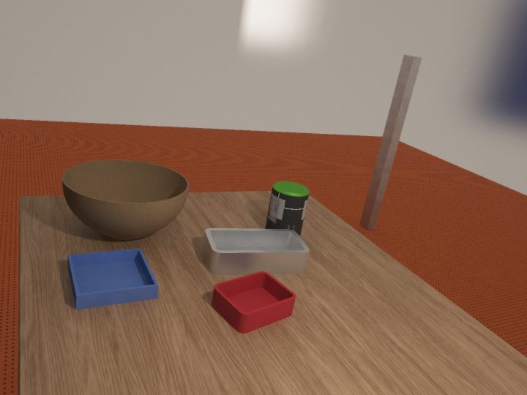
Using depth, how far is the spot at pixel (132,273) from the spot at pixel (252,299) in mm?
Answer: 194 millimeters
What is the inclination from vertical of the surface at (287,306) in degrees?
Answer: 0°
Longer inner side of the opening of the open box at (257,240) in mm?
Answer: 159 millimeters
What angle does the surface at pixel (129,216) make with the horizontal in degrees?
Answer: 80°
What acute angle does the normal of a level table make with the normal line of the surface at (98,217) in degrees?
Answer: 72°
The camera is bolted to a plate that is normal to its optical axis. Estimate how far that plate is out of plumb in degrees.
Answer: 21°
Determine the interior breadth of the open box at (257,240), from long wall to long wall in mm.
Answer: 74 millimeters
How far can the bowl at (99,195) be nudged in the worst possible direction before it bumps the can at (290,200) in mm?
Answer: 164 millimeters
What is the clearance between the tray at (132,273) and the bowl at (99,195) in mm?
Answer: 31 millimeters
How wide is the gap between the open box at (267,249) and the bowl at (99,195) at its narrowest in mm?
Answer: 57 millimeters
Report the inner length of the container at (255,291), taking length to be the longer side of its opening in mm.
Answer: 94 millimeters
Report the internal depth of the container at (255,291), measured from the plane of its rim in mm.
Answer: 27 millimeters
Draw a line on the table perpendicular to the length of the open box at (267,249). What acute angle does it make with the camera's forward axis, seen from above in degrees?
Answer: 17°
